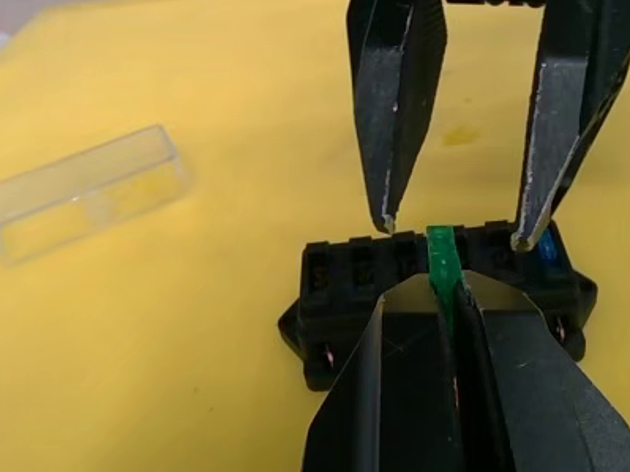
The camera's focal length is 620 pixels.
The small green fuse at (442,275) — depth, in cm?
The small green fuse at (442,275) lies at roughly 9.3 cm from the camera.
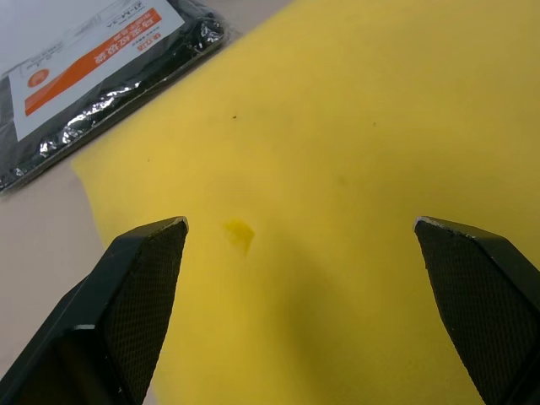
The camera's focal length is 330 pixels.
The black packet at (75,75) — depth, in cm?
The black packet at (75,75) lies at roughly 28.5 cm from the camera.
